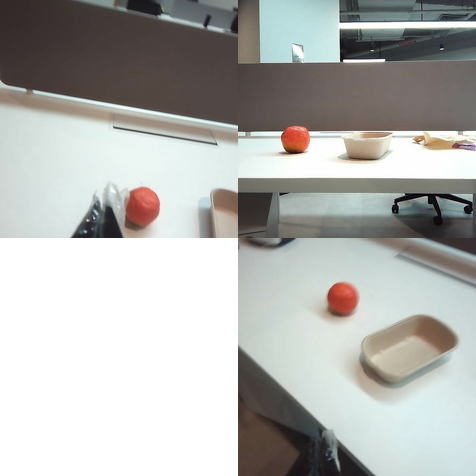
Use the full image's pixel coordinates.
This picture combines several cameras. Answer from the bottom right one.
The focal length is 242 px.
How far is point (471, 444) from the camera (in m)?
0.377
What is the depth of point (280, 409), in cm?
95.3
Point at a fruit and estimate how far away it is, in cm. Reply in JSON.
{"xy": [343, 298], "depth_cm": 54.0}
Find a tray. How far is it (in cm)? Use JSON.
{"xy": [410, 347], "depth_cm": 51.3}
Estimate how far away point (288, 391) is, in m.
0.442
